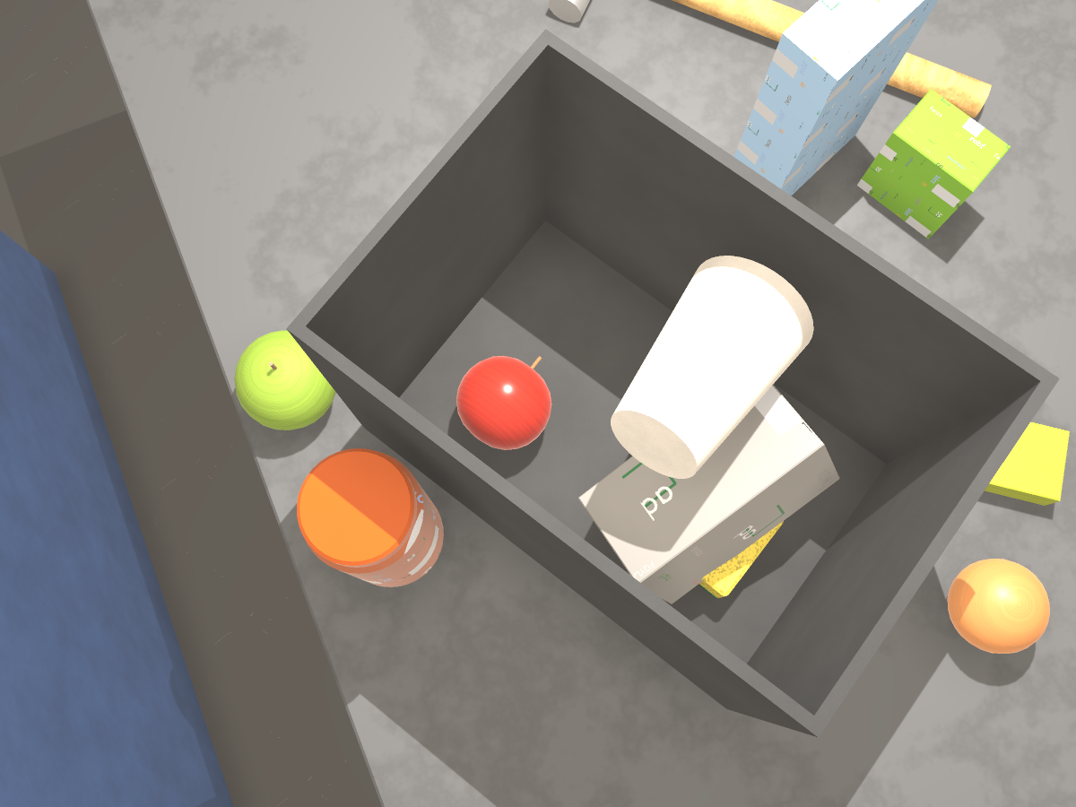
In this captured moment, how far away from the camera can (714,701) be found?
0.653 meters

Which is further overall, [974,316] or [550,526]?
[974,316]

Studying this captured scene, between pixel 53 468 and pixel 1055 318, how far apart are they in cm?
95.8

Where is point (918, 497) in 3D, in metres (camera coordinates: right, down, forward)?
(0.200, 0.049, 0.538)

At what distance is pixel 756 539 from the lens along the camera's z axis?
25.03 inches

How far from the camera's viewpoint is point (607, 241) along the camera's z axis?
0.683 meters

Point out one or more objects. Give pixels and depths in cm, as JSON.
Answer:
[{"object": "ball", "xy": [998, 606], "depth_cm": 61.2}, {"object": "cup", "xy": [711, 364], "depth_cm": 52.0}]

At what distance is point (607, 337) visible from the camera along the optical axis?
2.319ft

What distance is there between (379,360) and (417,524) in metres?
0.111

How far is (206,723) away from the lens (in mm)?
1227

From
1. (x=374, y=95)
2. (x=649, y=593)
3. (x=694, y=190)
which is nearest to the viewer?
(x=649, y=593)

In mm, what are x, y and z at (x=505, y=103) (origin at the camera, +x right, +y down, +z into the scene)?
(-17, -151, 518)

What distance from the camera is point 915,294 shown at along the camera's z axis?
48.5cm

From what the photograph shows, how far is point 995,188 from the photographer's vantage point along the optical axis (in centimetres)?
73.6

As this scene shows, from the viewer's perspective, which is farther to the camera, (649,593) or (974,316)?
(974,316)

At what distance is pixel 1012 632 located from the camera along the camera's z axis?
612 millimetres

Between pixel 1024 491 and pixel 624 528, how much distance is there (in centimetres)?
27.3

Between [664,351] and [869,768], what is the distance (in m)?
0.313
